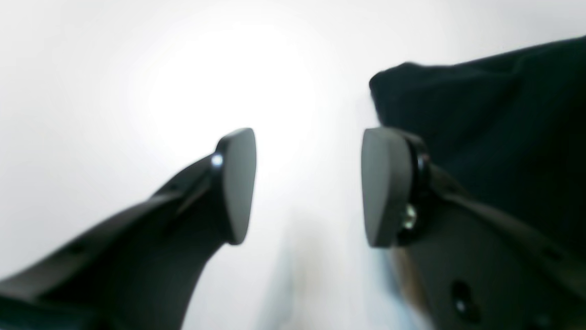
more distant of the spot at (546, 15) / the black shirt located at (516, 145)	the spot at (546, 15)
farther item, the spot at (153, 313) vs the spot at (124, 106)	the spot at (124, 106)
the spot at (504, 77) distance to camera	16.1 cm
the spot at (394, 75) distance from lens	17.1 cm
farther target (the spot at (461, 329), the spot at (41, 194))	the spot at (41, 194)
